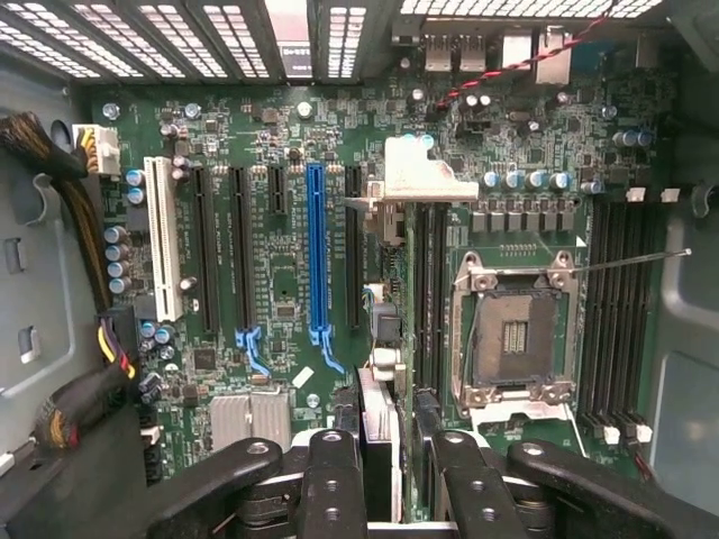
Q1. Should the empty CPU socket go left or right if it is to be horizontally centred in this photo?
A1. left

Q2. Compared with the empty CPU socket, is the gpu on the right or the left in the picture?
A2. left

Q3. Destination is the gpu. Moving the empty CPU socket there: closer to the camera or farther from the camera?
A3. closer

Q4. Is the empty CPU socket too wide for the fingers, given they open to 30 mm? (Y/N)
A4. Y

